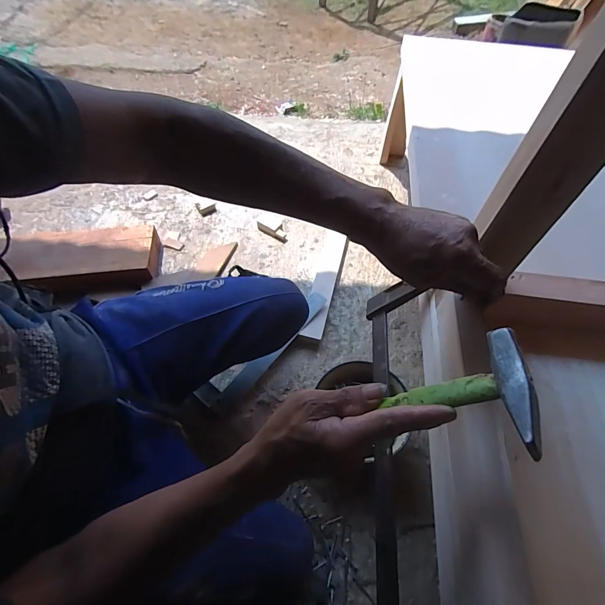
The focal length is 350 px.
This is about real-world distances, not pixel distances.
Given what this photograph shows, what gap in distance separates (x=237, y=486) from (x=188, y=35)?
8.653 feet

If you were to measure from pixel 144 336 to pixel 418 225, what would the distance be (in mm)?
400

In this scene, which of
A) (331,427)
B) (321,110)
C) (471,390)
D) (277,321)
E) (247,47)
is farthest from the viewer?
(247,47)

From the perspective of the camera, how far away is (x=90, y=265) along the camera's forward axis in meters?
0.850

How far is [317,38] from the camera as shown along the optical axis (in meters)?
2.266

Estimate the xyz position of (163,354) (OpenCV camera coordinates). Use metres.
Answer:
(-0.205, 0.077, 0.514)

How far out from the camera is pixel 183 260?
946 millimetres

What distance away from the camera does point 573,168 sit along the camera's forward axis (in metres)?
0.273

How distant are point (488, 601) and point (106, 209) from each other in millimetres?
1174

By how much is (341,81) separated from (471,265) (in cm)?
184.9

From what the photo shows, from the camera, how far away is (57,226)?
99.6 cm

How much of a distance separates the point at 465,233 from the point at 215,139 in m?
0.234

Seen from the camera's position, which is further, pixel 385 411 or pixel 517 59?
pixel 517 59

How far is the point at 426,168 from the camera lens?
0.730m

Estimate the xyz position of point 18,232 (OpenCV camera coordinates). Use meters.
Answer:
(-0.801, -0.197, 0.979)

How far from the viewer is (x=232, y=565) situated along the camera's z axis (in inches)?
17.32

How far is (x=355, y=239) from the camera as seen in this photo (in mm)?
351

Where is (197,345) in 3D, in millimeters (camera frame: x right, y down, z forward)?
(-162, 67, 539)

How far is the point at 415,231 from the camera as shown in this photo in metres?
0.320

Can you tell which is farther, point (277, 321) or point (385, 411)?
point (277, 321)

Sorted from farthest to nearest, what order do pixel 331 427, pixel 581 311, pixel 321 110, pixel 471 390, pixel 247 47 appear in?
1. pixel 247 47
2. pixel 321 110
3. pixel 581 311
4. pixel 331 427
5. pixel 471 390

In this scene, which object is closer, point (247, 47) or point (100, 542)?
point (100, 542)
